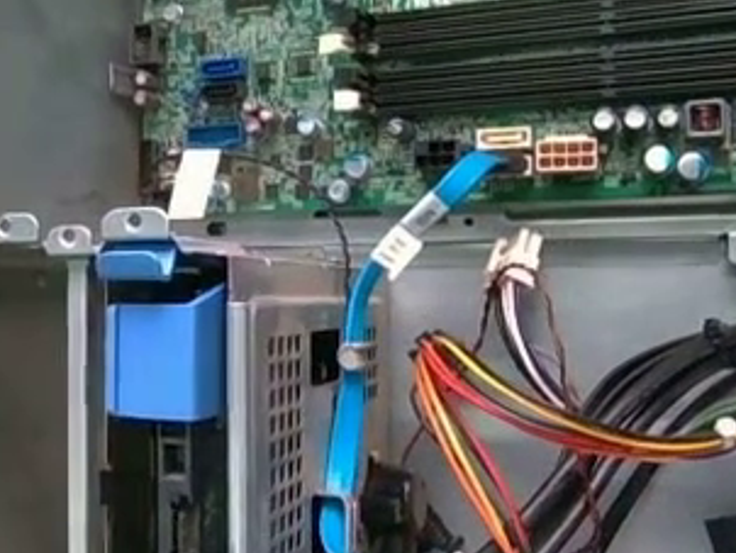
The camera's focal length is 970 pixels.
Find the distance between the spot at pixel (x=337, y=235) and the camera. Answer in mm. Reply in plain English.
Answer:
Roughly 357 millimetres from the viewpoint.
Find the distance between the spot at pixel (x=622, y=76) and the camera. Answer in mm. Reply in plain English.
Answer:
Roughly 321 millimetres from the viewpoint.
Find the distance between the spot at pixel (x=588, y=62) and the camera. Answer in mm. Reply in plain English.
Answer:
Roughly 324 millimetres from the viewpoint.
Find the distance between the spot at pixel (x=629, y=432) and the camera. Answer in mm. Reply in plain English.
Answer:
Roughly 268 millimetres from the viewpoint.
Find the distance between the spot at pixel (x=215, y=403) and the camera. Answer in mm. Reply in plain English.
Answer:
Roughly 221 millimetres from the viewpoint.
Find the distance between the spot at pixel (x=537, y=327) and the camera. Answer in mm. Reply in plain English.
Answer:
Roughly 339 millimetres from the viewpoint.
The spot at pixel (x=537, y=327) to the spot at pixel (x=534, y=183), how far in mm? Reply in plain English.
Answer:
Around 49 millimetres, point to point.
